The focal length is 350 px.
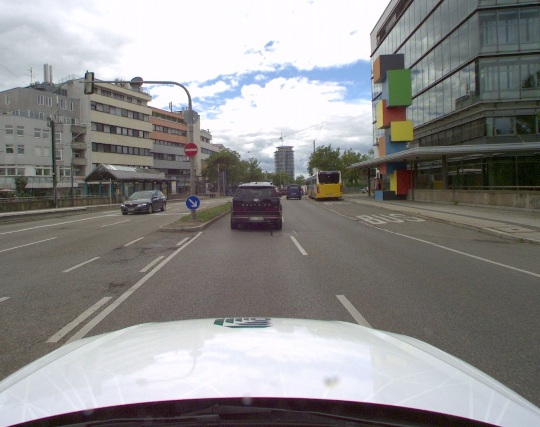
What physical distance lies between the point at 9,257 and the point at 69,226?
747cm

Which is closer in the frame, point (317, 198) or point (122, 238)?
point (122, 238)

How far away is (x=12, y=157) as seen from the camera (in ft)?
160

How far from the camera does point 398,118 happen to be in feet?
98.2

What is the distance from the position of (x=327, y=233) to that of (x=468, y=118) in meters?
22.5

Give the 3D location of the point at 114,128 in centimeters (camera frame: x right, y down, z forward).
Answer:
(-3120, -1664, 6585)

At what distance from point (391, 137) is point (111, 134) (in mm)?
54964

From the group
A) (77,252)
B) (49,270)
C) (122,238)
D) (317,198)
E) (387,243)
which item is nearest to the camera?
(49,270)

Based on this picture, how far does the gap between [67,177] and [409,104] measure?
5460cm

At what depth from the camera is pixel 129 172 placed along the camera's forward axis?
46103mm

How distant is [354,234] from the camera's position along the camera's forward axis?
11523 mm

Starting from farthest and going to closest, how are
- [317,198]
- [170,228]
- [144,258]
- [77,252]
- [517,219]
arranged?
[317,198], [517,219], [170,228], [77,252], [144,258]

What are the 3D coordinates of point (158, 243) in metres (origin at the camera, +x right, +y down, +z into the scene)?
(-3.19, 0.82, 9.71)

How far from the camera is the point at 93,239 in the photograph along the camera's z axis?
1040 centimetres

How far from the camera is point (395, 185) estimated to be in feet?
100

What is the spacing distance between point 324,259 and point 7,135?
6331 cm

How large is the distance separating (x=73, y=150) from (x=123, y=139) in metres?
10.7

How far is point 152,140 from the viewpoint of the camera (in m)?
75.9

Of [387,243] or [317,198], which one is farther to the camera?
[317,198]

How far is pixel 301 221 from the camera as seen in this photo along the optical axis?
15.7m

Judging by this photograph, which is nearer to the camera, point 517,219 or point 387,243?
point 387,243

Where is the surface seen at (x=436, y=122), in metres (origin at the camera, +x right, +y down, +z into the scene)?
(14.97, -8.30, 32.91)

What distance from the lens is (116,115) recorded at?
6584 cm
